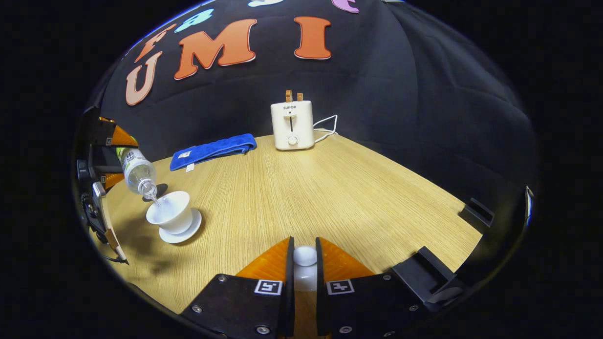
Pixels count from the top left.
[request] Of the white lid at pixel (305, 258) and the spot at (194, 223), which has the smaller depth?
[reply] From the camera's viewpoint, the closer of the white lid at pixel (305, 258) and the spot at (194, 223) is the white lid at pixel (305, 258).
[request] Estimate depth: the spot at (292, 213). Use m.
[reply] The camera sees the spot at (292, 213) at a depth of 0.217 meters.
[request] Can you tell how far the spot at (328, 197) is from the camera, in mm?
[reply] The camera sees the spot at (328, 197) at a depth of 251 millimeters.
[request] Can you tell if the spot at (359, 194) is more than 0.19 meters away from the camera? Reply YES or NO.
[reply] YES
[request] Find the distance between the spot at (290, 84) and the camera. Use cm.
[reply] From where the picture was taken, the spot at (290, 84) is about 59.3 centimeters away.
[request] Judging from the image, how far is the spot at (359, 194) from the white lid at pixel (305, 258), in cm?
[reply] Taking depth into account, the spot at (359, 194) and the white lid at pixel (305, 258) are 17.5 centimeters apart.
